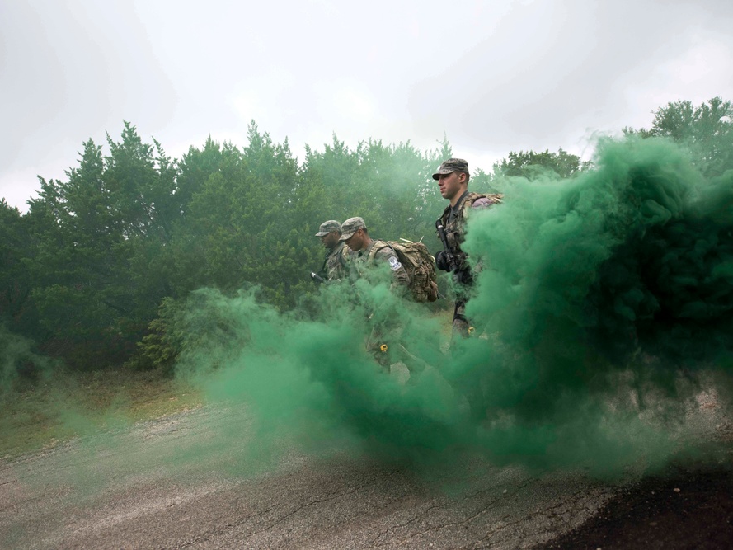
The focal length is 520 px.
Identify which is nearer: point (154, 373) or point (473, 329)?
point (473, 329)

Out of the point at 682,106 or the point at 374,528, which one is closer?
the point at 374,528

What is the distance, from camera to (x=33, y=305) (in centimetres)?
1366

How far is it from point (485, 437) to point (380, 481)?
0.91 meters

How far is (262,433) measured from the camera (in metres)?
5.36

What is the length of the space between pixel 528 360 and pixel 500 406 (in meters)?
0.43

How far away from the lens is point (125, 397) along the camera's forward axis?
10019 mm

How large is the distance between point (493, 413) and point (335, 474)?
1.45 m

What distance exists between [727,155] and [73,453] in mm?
14967

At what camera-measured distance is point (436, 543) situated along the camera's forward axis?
3.16 meters

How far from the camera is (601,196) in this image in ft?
11.0

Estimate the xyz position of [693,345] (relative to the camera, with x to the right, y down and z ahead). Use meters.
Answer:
(2.09, 0.45, 3.35)

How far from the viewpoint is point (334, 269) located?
679 centimetres

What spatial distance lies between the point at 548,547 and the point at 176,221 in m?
14.9

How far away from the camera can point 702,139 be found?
554 inches

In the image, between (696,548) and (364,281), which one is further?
(364,281)

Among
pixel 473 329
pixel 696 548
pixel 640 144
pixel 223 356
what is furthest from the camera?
pixel 223 356

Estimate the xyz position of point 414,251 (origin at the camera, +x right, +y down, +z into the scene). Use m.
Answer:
(0.55, -0.28, 6.07)

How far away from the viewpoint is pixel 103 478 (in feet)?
16.3

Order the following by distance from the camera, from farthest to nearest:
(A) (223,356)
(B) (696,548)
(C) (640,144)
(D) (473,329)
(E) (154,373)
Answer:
(E) (154,373) > (A) (223,356) > (D) (473,329) > (C) (640,144) > (B) (696,548)

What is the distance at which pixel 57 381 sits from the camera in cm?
1229

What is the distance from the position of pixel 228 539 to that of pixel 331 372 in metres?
1.50

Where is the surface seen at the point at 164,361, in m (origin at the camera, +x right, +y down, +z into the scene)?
(-4.71, 2.02, 12.25)
